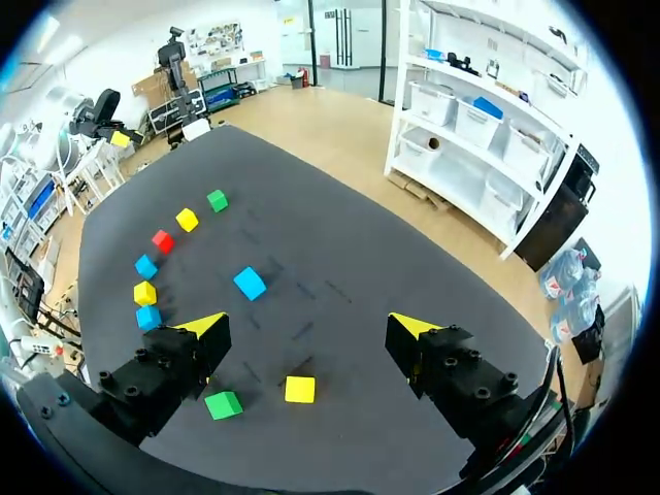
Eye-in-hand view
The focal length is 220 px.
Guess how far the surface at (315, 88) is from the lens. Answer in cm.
Approximately 323.2 cm.
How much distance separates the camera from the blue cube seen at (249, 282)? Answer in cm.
It's roughly 28.1 cm from the lens.
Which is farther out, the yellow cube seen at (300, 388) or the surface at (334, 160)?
The surface at (334, 160), by depth.
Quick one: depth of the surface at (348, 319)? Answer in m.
The depth is 0.274 m.
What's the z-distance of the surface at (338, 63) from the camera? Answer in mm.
Estimated at 2618 mm.
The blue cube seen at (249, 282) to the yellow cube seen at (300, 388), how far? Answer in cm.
The distance is about 15.3 cm.
